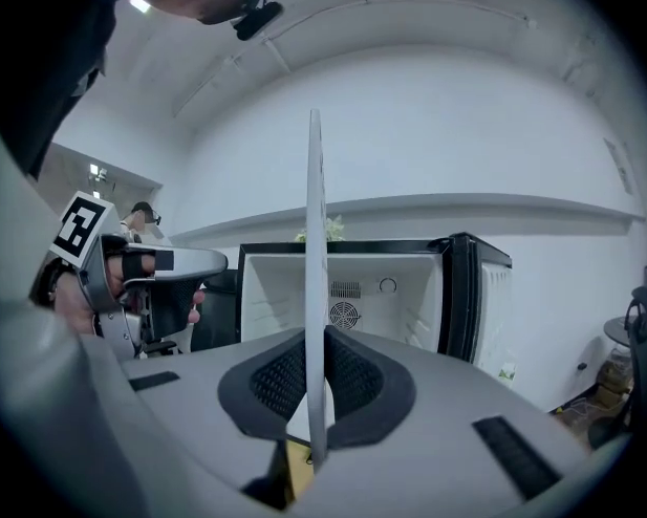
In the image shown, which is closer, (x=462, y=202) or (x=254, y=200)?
(x=462, y=202)

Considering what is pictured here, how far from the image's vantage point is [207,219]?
3.263ft

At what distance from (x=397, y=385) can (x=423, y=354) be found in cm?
2.9

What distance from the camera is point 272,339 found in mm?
86

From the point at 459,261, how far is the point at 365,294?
11.07 inches

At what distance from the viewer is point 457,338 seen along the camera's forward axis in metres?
0.156

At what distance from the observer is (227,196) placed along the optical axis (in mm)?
933

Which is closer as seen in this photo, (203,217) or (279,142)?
(279,142)

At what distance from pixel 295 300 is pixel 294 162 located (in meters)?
0.713

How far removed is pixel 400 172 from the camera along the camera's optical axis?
56.1 centimetres

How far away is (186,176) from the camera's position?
4.199 ft

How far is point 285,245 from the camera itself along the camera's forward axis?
278 millimetres

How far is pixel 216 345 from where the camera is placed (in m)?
0.825

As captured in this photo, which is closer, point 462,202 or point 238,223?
point 462,202

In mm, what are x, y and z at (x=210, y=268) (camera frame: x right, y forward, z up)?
(-109, 134, -10)

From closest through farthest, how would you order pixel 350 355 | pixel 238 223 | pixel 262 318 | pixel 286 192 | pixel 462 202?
pixel 350 355
pixel 262 318
pixel 462 202
pixel 286 192
pixel 238 223

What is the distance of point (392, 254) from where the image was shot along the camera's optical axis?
0.227 meters

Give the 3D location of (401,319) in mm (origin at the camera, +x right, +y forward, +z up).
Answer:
(202, 377, -158)

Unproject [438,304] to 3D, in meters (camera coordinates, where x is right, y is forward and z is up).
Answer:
(0.168, 0.198, -0.068)

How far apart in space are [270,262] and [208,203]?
1111 mm

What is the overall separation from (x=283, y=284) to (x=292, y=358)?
1.207ft

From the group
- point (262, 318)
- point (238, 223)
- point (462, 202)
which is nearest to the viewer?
point (262, 318)

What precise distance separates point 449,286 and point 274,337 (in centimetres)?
23.2
